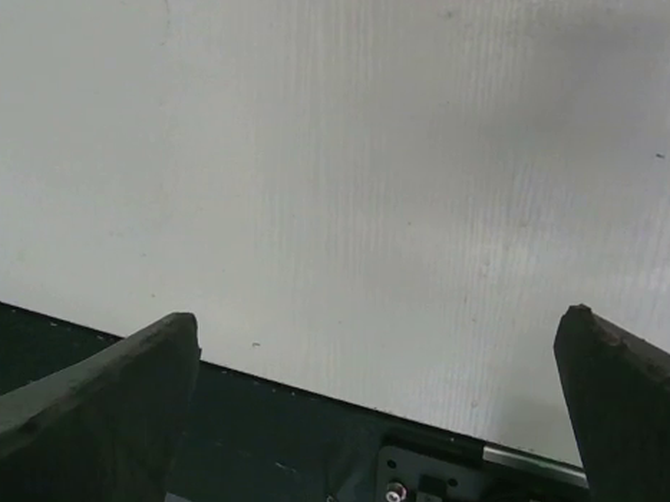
Operator: How much more distant than the spot at column 101, row 495 is the spot at column 63, row 303?
Robot: That's about 37 cm.
Operator: From where this photo was taken, how far away is the spot at column 652, row 75?
Robot: I'd estimate 26 cm.
Operator: How far is the spot at column 63, row 303 to the spot at column 652, row 75?
Robot: I get 41 cm.
Operator: Estimate the real-world distance between the spot at column 342, row 439 and the spot at column 435, row 468.
Robot: Straight line: 6 cm.
Operator: does the spot at column 342, row 439 sit further than 30 cm away from the lens
Return a boolean.
Robot: True
Operator: Depth estimate for the spot at column 323, row 332, please.
Robot: Around 38 cm.
Operator: Camera distance of the spot at column 435, row 468?
Robot: It's 38 cm away.
Operator: what depth is the spot at column 167, row 251 at
Robot: 41 cm.
